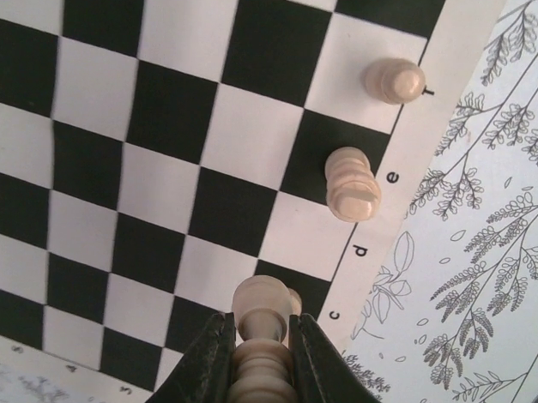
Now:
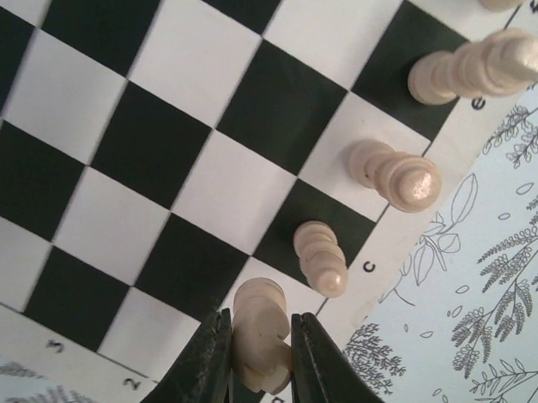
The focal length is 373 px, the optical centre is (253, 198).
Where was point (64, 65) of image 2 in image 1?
[75, 210]
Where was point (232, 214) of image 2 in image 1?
[218, 291]
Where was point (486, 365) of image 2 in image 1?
[462, 378]
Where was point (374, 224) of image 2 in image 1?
[330, 283]
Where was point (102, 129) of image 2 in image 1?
[112, 247]
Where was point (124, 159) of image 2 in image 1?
[133, 265]
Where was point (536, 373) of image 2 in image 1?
[512, 381]
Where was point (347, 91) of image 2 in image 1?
[277, 191]
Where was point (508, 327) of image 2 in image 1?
[474, 346]
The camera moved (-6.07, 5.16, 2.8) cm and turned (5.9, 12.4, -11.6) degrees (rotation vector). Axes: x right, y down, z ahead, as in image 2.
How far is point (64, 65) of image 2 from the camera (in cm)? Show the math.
Match in image 1: (75, 210)
Lens distortion: small
Corrected for the turn = (75, 210) rotated by (-5.9, -12.4, 11.6) degrees = (-41, 203)
Shift in y = 203 - 65 = 138 px
Pixels from centre = 203 - 198 = 5 px
Depth = (focal length * move down - pixels from centre * move ahead) / shift = (373 * 5.16 - 5 * 2.8) / 138 = (1924.68 - 14) / 138 = 1910.68 / 138 = 13.8 cm
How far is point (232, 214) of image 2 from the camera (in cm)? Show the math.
Match in image 1: (218, 291)
Lens distortion: small
Corrected for the turn = (218, 291) rotated by (-5.9, -12.4, 11.6) degrees = (107, 321)
Shift in x = 107 - 232 = -125 px
Pixels from centre = 107 - 253 = -146 px
Depth = (focal length * move right - pixels from centre * move ahead) / shift = (373 * (-6.07) - (-146) * 2.8) / (-125) = (-2264.11 - (-408.8)) / (-125) = -1855.31 / (-125) = 14.8 cm
